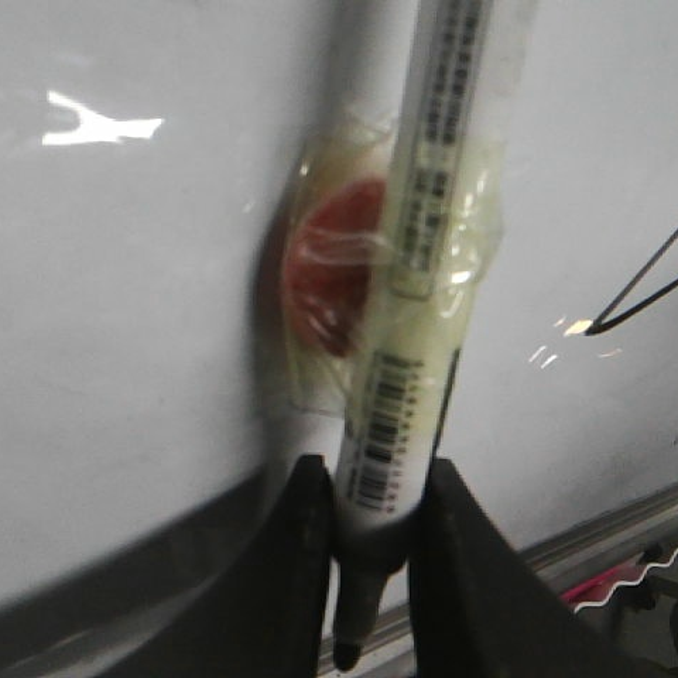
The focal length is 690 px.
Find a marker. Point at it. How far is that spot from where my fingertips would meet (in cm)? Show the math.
Where the fingertips would meet: pixel (374, 508), depth ~ 11.6 cm
Marker: pixel (439, 211), depth ~ 9.4 cm
Forward = object depth - fingertip depth = 9.4 - 11.6 = -2.2 cm
Right of the fingertips ~ 0.9 cm
Down from the fingertips ~ -4.7 cm
Distance = sqrt(forward**2 + right**2 + down**2) = sqrt((-2.2)**2 + 0.9**2 + (-4.7)**2) = 5.3 cm
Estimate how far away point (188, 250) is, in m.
0.100
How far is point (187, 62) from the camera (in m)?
0.091
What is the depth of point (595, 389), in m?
0.192
